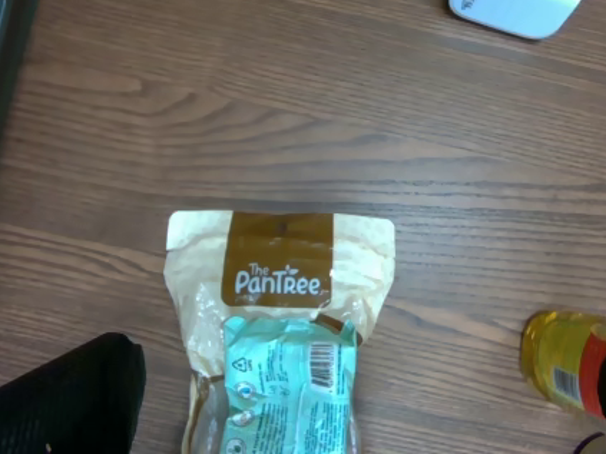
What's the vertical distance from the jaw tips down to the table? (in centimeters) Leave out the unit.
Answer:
24.3
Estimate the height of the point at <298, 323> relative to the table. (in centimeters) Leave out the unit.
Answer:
4.6
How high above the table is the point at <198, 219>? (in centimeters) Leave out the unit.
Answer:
1.5
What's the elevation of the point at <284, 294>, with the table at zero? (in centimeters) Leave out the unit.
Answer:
4.0
